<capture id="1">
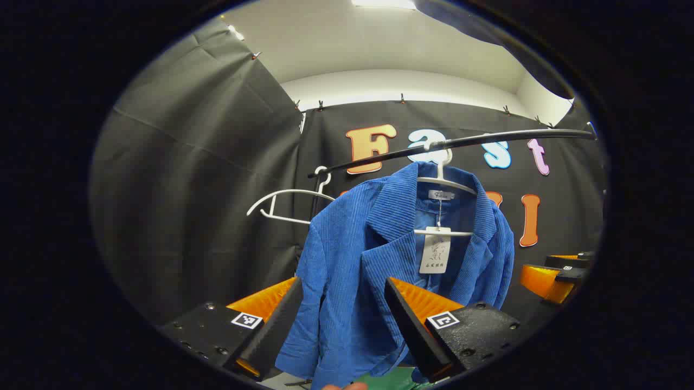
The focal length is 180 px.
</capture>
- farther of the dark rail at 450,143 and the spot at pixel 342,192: the spot at pixel 342,192
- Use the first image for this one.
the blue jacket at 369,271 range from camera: 196 mm
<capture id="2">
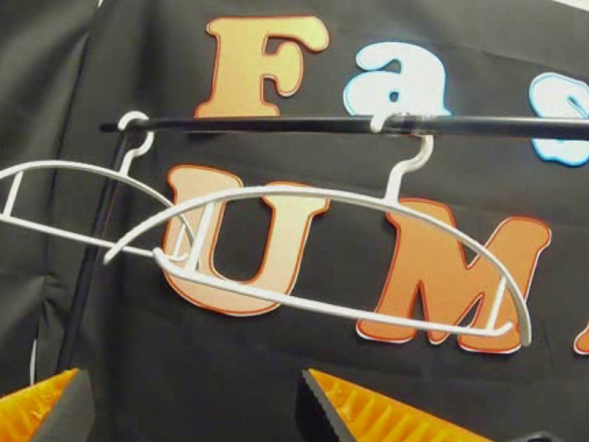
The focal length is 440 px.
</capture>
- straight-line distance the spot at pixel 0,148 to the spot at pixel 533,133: 841 mm
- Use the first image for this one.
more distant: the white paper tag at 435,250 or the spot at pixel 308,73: the spot at pixel 308,73
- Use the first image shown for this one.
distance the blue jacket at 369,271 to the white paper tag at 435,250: 122 mm
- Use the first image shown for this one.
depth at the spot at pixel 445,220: 253 mm
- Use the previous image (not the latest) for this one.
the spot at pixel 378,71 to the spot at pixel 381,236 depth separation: 1351 mm
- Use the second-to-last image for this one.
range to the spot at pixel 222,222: 498 mm
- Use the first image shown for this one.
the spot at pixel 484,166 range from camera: 625 mm
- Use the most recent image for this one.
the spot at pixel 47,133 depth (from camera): 810 mm
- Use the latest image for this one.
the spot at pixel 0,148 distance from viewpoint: 681 mm
